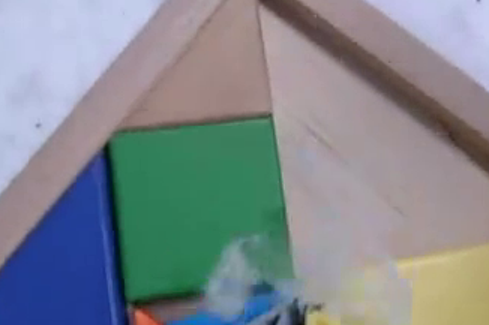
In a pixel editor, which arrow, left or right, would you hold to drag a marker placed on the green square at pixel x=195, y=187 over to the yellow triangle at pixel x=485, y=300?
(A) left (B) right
B
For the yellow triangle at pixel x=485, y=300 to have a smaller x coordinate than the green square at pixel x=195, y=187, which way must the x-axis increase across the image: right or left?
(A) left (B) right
A
